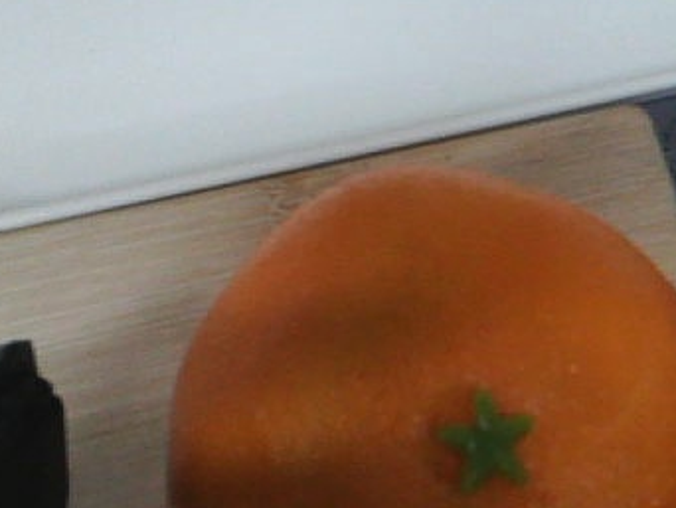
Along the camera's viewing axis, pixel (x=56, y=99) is 20 cm out.
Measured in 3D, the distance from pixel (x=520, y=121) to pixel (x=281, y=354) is 8 cm.
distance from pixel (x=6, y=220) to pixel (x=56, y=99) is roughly 3 cm
